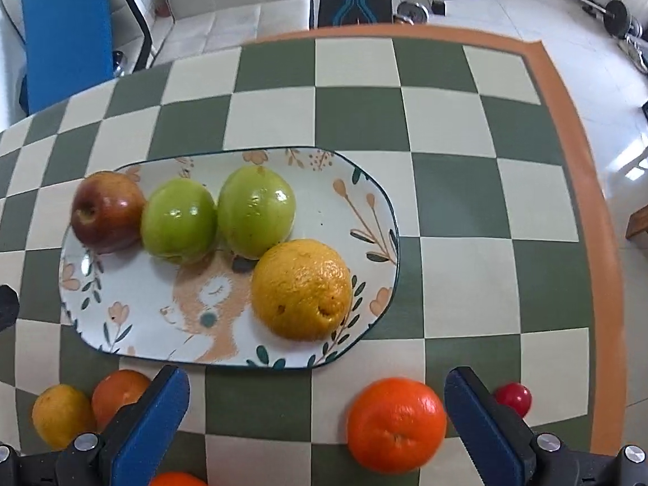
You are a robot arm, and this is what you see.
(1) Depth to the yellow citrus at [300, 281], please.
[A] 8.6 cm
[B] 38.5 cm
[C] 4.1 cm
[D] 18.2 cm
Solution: [D]
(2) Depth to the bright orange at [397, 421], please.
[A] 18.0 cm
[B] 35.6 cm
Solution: [A]
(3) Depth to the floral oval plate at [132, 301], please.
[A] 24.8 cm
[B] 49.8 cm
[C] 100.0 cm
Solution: [A]
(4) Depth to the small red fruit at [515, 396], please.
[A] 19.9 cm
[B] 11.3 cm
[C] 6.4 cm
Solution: [A]
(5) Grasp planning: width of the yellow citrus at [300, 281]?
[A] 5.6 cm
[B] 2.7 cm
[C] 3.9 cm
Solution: [A]
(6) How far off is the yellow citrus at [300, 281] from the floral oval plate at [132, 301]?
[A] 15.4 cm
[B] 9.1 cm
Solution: [A]
